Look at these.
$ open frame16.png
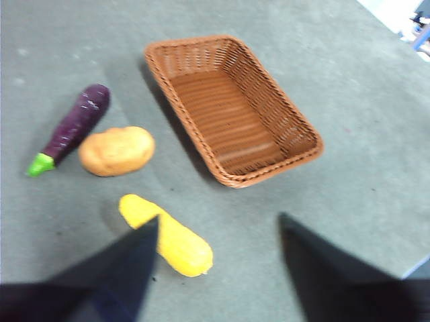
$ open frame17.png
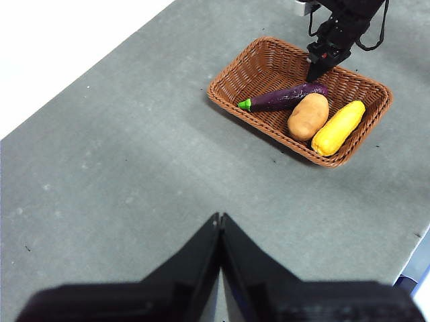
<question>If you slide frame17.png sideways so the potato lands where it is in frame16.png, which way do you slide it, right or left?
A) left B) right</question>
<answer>A</answer>
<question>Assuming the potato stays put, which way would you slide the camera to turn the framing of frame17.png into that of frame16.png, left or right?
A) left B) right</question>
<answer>B</answer>
